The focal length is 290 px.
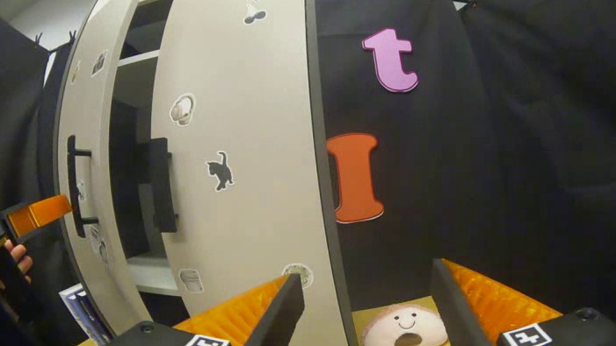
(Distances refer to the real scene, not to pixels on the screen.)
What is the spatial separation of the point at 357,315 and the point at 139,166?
2.832 ft

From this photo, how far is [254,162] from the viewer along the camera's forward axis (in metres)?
0.373

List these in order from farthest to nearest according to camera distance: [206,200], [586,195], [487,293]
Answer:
[586,195] → [206,200] → [487,293]

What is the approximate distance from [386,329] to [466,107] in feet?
2.765

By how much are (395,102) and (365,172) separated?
11.33 inches

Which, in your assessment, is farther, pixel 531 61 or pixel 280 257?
pixel 531 61

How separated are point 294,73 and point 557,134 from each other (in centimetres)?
80.7

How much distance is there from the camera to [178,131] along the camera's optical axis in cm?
37.4

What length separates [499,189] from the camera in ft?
2.727

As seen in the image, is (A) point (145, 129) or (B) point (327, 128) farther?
(B) point (327, 128)

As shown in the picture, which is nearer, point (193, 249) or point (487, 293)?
point (487, 293)

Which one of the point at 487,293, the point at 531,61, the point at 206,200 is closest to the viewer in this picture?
the point at 487,293

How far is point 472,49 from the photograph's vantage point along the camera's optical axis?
0.879 m

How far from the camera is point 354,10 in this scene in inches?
35.06

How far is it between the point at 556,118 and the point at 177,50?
998mm

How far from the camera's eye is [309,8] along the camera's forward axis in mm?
384

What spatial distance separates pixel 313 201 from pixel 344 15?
2.876 ft

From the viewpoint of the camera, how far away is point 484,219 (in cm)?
83.7

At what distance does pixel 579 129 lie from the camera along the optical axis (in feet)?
1.709

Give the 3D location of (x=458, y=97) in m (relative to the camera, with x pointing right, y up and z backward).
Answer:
(0.523, 0.298, -0.855)

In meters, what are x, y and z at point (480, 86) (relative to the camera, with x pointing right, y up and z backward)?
(0.621, 0.356, -0.842)

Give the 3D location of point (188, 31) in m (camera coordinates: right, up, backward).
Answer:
(-0.211, 0.255, -0.384)

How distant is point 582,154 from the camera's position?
0.521m
